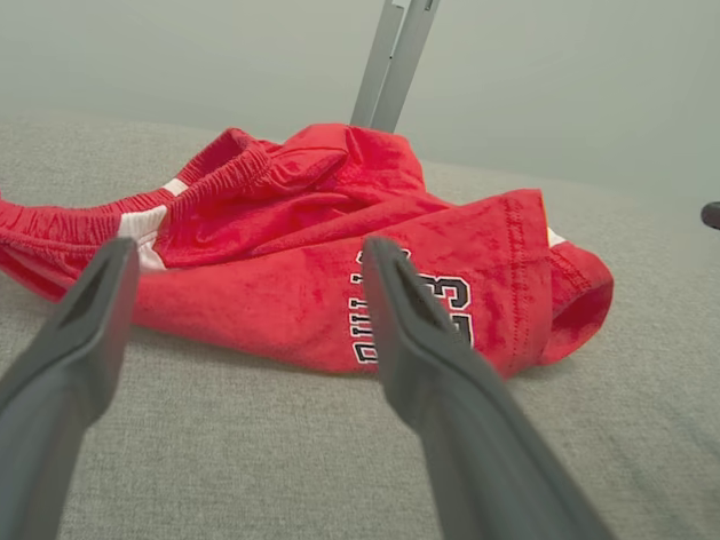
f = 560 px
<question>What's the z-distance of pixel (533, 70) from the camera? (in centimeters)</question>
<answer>Around 88.8 centimeters.</answer>
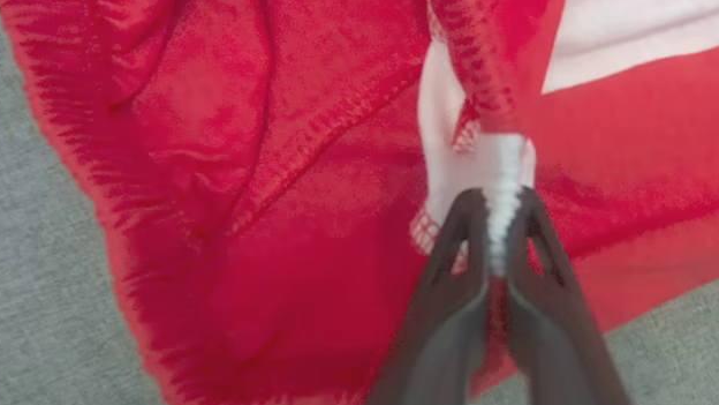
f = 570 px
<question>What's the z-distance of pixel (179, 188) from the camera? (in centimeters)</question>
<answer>Around 13.4 centimeters.</answer>
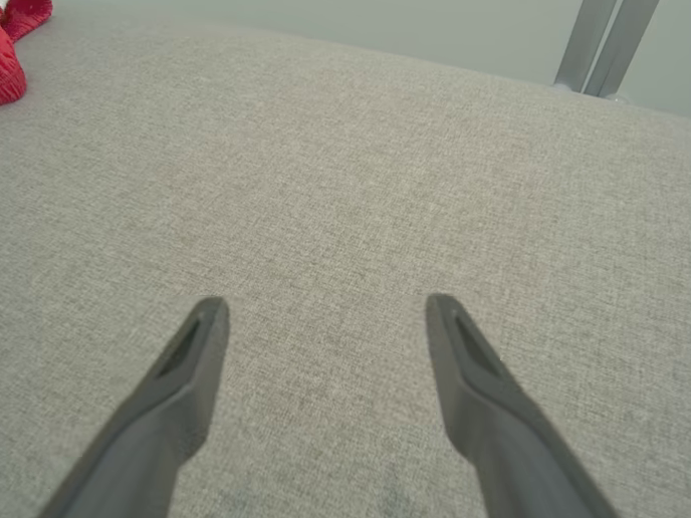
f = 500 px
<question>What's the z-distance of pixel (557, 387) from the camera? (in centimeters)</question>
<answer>Around 18.6 centimeters.</answer>
